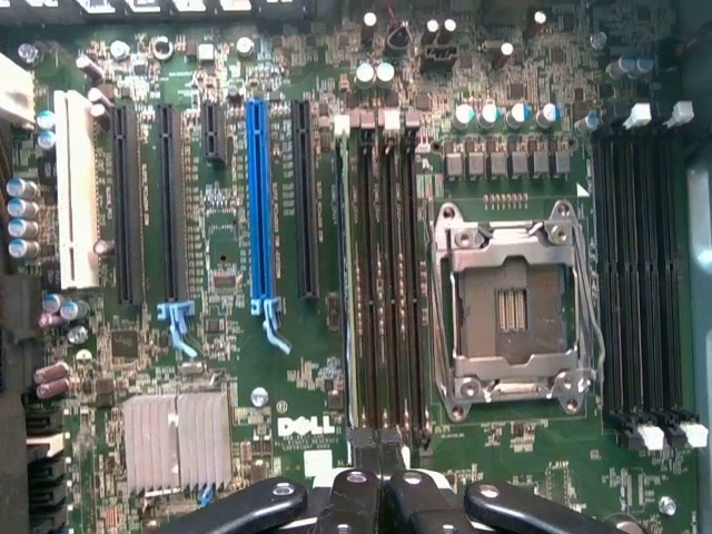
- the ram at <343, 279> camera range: 0.207 m
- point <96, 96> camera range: 0.192 m
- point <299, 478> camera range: 0.207 m
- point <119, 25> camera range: 0.204 m
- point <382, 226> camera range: 0.206 m
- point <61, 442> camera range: 0.201 m
